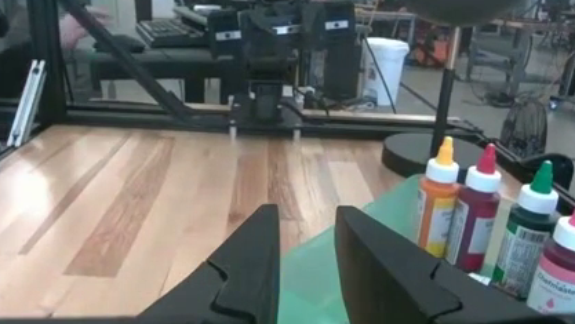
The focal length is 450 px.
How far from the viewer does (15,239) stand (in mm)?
418

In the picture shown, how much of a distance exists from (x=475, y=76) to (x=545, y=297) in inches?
200.88

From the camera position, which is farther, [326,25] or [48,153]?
[48,153]

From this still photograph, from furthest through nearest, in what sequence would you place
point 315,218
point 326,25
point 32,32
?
point 32,32 → point 326,25 → point 315,218

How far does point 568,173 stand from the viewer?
0.654 m

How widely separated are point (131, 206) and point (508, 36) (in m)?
5.221

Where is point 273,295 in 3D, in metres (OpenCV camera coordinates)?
(-0.003, 0.024, 0.083)

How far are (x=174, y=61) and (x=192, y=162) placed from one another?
508 mm

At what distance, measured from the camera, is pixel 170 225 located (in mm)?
466

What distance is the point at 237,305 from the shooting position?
6.1 cm

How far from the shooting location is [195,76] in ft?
3.535

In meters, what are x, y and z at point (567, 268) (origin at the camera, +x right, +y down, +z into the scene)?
(0.193, 0.073, 0.320)

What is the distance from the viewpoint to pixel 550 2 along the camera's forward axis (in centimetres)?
453.1

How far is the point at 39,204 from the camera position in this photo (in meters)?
0.483

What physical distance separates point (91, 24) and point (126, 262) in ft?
1.562

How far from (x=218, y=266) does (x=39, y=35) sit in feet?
2.431

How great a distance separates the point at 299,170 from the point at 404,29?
4645 millimetres

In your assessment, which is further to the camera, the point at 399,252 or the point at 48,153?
the point at 48,153

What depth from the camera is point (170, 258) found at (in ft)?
1.357

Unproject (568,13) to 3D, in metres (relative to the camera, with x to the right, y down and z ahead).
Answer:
(2.647, -1.408, 4.283)

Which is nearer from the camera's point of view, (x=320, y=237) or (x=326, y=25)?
(x=320, y=237)

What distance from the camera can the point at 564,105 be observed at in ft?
15.749

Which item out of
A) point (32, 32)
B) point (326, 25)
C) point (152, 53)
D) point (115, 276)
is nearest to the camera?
point (115, 276)
